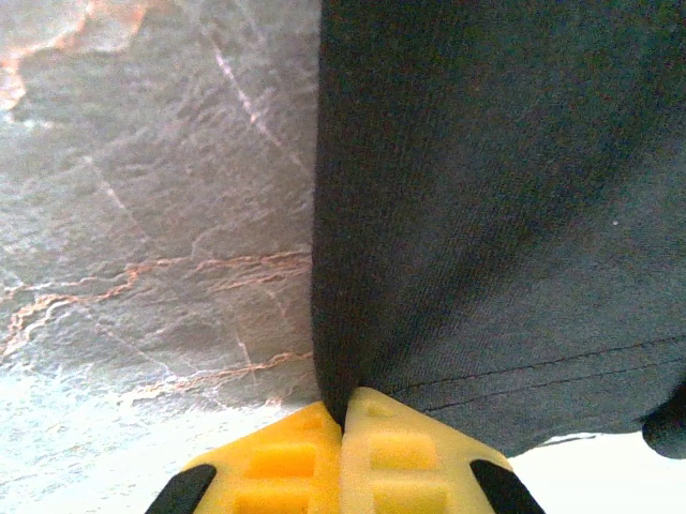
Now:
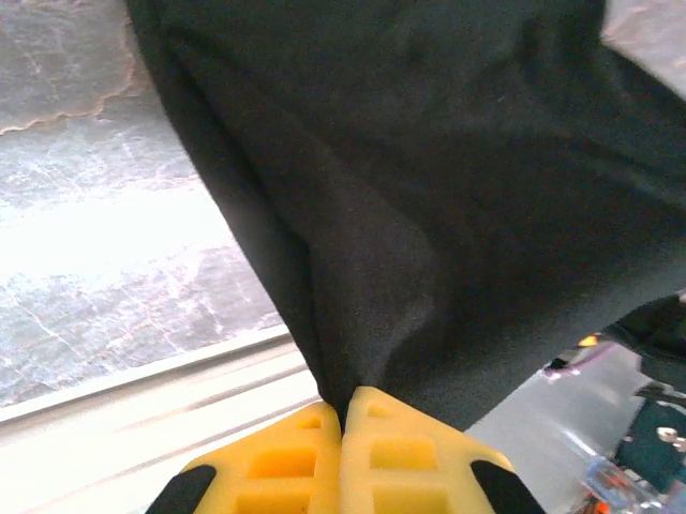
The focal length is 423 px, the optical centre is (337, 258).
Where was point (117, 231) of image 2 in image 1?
[118, 348]
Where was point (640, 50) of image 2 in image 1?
out of view
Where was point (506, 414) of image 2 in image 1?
out of view
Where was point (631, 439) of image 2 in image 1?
out of view
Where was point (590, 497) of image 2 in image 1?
out of view
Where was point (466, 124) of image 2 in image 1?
out of view
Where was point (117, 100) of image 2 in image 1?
[62, 64]
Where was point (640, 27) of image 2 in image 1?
out of view
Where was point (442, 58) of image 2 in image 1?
out of view
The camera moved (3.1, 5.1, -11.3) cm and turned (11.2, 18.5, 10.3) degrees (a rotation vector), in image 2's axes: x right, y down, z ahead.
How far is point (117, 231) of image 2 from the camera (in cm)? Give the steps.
Match in image 1: (118, 348)
Lens distortion: small
With the camera's turn undone = (118, 348) rotated by (-11.2, -18.5, -10.3) degrees = (-93, 549)
Parallax in y = 549 − 231 = 318 px
Pixels from centre = 549 − 258 = 291 px
Depth = (focal length × move down − pixels from centre × move ahead) / parallax = (423 × 5.1 − 291 × (-11.3)) / 318 = (2157.3 − (-3288.3)) / 318 = 5445.6 / 318 = 17.1 cm
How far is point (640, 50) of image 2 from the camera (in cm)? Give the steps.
Match in image 1: out of view, so can't triangulate
Estimated depth ≈ 29.6 cm
